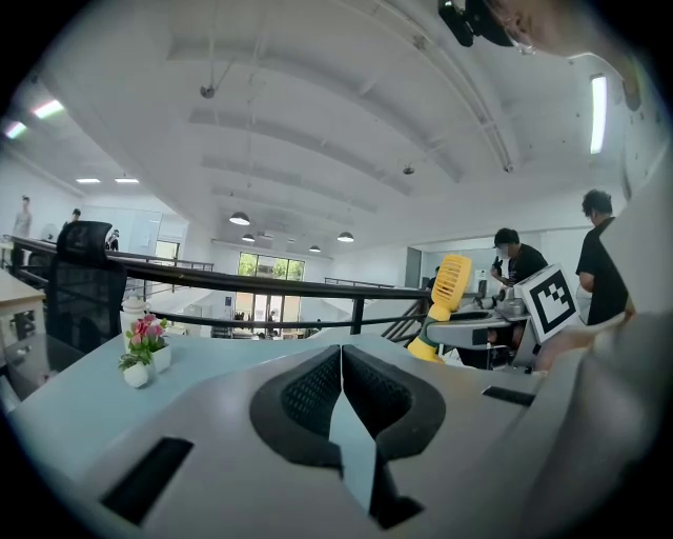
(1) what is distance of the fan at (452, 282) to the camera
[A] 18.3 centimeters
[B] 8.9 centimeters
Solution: A
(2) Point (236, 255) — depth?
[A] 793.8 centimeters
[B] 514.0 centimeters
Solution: B
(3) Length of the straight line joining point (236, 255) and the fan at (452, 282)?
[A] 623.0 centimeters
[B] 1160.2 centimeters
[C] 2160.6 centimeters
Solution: A
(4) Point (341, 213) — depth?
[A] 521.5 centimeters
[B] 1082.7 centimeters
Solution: A
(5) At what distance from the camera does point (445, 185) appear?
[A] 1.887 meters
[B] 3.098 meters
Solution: B
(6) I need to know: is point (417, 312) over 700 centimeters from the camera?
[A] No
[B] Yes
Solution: A
